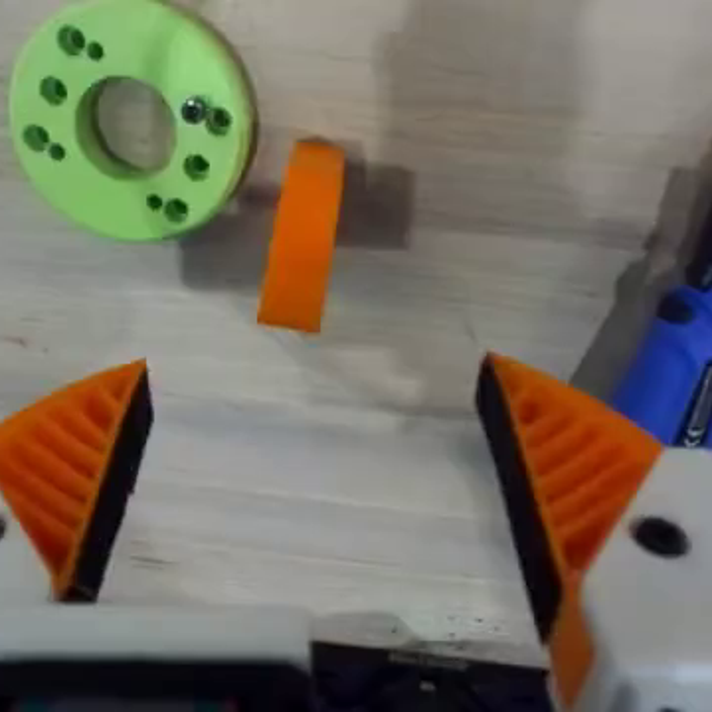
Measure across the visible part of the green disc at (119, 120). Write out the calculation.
Physical size ≈ 8.9 cm
Endpoints: (10, 120), (254, 120)
Size in pixels = 254 - 10 = 244 px
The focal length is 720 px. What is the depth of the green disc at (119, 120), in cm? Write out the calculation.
Distance from the camera = focal length * physical size / size in pixels = 720 * 8.9 / 244 = 26.3 cm
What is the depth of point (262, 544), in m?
0.376
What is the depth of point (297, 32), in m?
0.265
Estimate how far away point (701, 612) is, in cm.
10.9
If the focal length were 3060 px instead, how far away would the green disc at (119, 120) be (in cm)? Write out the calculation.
Distance from the camera = focal length * physical size / size in pixels = 3060 * 8.9 / 244 = 111.6 cm
